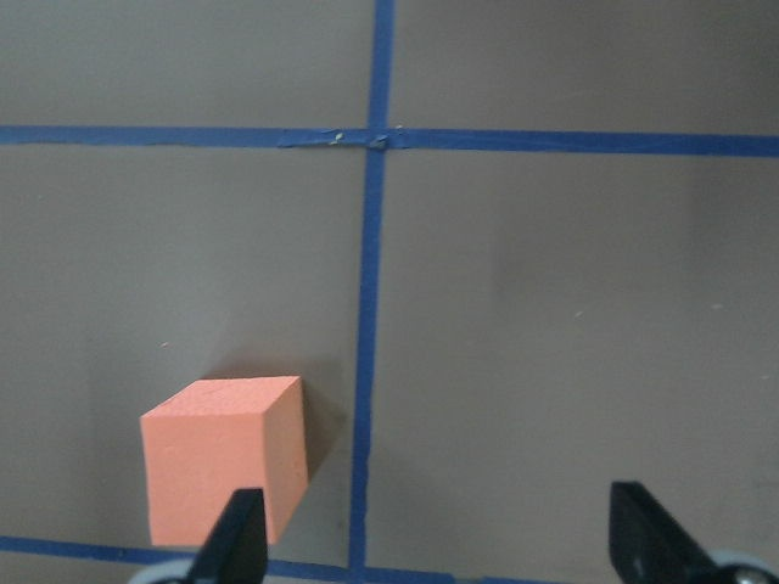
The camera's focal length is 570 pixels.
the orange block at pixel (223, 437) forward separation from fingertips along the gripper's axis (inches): 3
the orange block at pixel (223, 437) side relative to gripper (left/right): left
